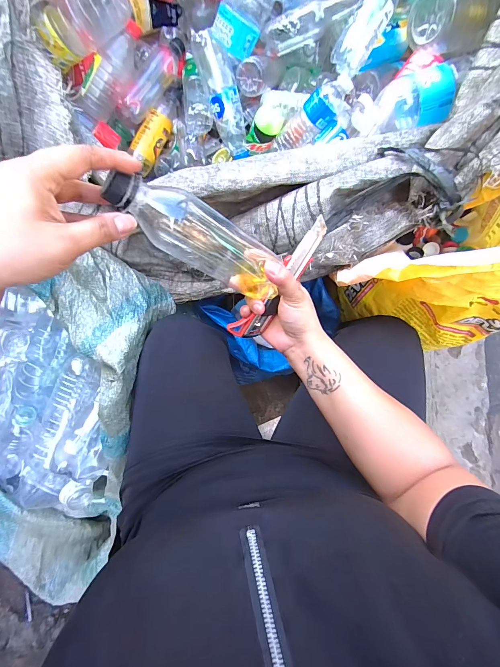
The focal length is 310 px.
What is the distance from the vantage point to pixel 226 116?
0.631 meters

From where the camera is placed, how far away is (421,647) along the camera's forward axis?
0.151m

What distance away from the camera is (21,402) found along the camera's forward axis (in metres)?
0.609

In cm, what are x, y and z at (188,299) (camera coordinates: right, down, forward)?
(-12.3, -6.8, 63.0)

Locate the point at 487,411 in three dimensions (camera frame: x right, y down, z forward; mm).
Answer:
(706, 233, 933)

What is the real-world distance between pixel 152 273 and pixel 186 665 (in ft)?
1.989

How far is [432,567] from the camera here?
0.612ft

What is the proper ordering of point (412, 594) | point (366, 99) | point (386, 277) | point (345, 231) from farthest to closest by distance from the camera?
1. point (366, 99)
2. point (345, 231)
3. point (386, 277)
4. point (412, 594)

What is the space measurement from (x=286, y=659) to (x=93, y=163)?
326mm

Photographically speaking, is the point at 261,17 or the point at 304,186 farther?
the point at 261,17

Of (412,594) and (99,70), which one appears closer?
(412,594)

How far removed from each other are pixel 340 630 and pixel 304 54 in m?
0.883

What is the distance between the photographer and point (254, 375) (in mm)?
831

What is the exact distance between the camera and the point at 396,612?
16.7 cm

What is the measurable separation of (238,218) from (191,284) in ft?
0.592

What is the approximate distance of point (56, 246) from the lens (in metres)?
0.203

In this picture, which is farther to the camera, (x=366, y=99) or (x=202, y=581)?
(x=366, y=99)

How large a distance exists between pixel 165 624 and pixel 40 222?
0.249 m

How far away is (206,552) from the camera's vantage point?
0.749ft

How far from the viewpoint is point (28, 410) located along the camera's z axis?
0.591m

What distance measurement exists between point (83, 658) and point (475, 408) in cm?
107.4

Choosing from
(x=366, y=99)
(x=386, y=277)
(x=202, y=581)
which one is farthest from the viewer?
(x=366, y=99)

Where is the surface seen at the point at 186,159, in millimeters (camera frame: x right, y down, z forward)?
(-136, -373, 674)
